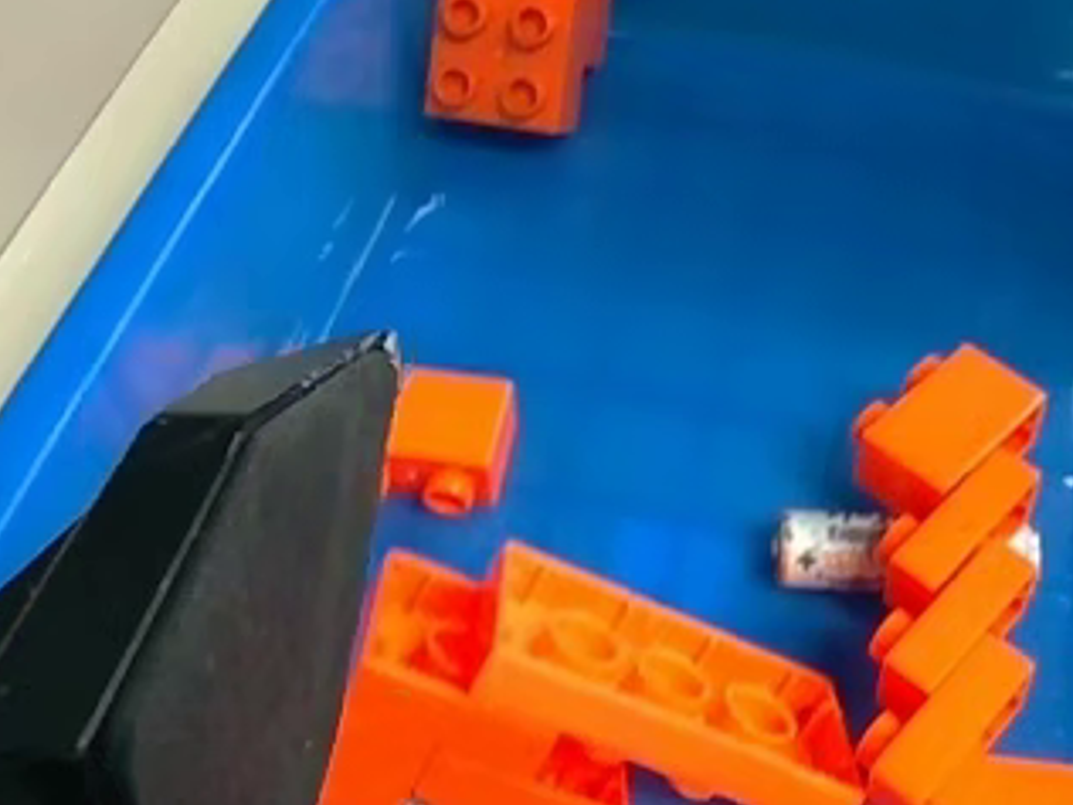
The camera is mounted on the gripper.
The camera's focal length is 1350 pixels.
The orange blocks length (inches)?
Roughly 2.4 in at its longest.
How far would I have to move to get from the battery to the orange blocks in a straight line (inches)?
They're about 1.9 in apart.
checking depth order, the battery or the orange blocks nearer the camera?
The orange blocks.
